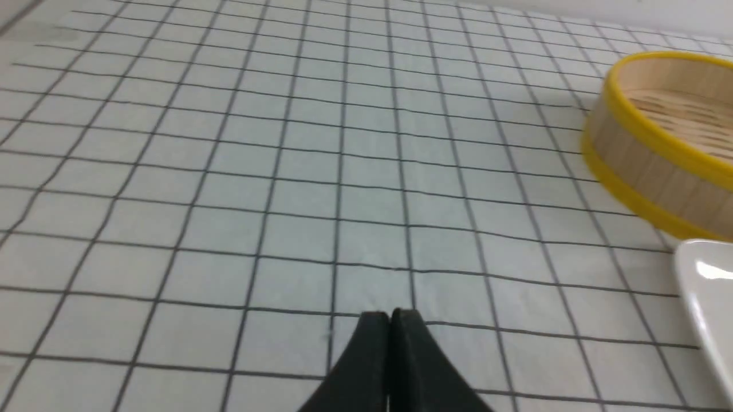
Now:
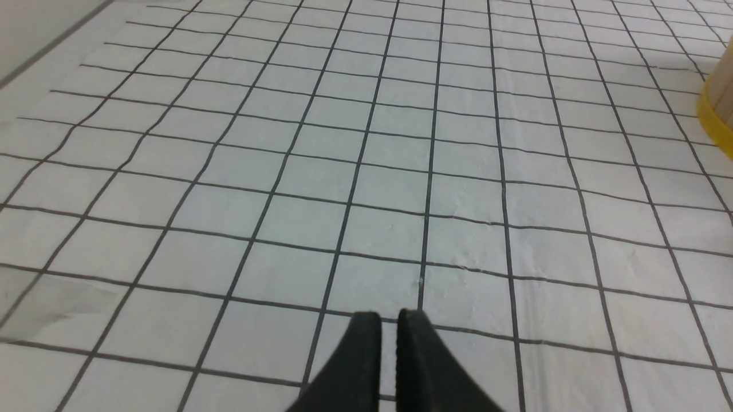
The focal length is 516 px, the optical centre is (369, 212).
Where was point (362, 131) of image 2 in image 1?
[269, 178]
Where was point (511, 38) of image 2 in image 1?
[412, 77]
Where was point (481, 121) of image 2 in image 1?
[385, 164]
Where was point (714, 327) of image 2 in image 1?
[599, 361]
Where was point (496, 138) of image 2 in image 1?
[399, 181]
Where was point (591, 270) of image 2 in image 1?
[488, 311]
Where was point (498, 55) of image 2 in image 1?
[400, 95]
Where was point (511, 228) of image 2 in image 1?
[415, 272]
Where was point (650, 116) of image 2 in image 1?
[540, 154]
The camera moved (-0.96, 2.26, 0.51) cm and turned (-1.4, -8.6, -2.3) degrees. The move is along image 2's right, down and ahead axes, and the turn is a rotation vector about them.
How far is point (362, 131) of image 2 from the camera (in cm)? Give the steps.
In image 1: (269, 178)
Lens distortion: small
Corrected for the turn = (269, 178) rotated by (1.4, 8.6, 2.3) degrees = (349, 164)
Shift in y = 164 - 131 = 33 px
Pixels from centre = 164 - 212 = -48 px
Depth = (focal length * move down - pixels from centre * move ahead) / shift = (516 * 2.26 - (-48) * 0.51) / 33 = (1166.16 - (-24.48)) / 33 = 1190.64 / 33 = 36.1 cm
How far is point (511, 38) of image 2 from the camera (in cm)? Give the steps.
In image 1: (412, 77)
Lens distortion: small
Corrected for the turn = (412, 77) rotated by (1.4, 8.6, 2.3) degrees = (498, 63)
Shift in y = 63 - 38 = 25 px
Pixels from centre = 63 - 212 = -149 px
Depth = (focal length * move down - pixels from centre * move ahead) / shift = (516 * 2.26 - (-149) * 0.51) / 25 = (1166.16 - (-75.99)) / 25 = 1242.15 / 25 = 49.7 cm
